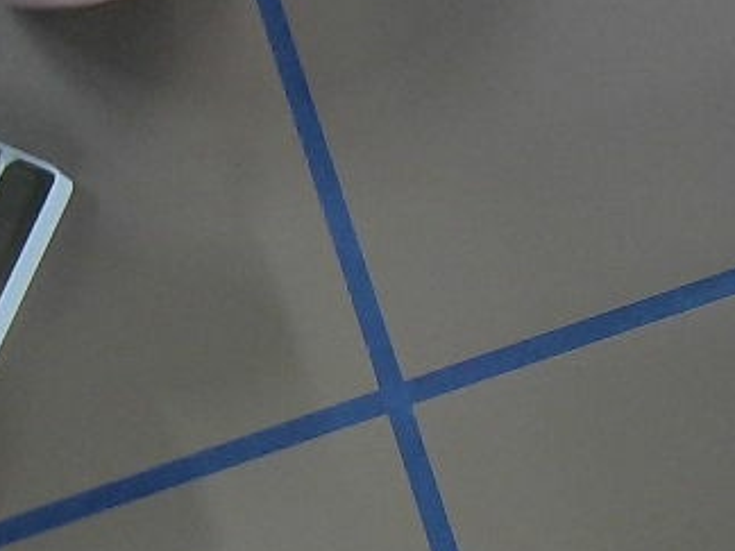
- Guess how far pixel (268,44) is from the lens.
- 45.4 cm
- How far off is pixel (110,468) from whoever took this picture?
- 42.3 cm
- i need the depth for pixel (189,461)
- 42.0 cm
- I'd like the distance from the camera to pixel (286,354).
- 42.4 cm
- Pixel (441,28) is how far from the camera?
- 44.6 cm
